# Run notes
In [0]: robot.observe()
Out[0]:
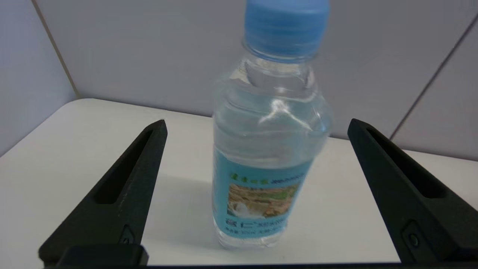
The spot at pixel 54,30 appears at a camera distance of 0.257 m.
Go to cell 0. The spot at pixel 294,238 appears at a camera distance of 0.203 m.
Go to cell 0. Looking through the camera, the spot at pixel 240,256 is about 0.189 m away.
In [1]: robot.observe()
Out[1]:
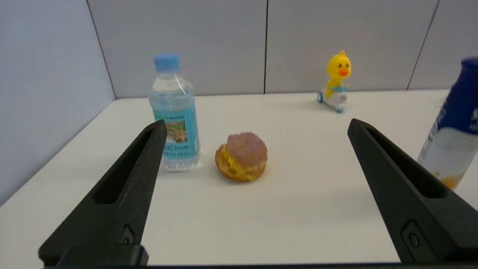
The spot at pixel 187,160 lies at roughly 0.374 m from the camera.
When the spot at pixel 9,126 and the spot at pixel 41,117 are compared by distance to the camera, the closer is the spot at pixel 9,126.
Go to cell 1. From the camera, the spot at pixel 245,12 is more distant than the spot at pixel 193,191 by 0.214 m.
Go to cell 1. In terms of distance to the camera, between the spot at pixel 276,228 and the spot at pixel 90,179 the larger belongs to the spot at pixel 90,179.
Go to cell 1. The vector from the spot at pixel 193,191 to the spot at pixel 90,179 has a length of 0.166 m.
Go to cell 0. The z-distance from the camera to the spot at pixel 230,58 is 0.250 m.
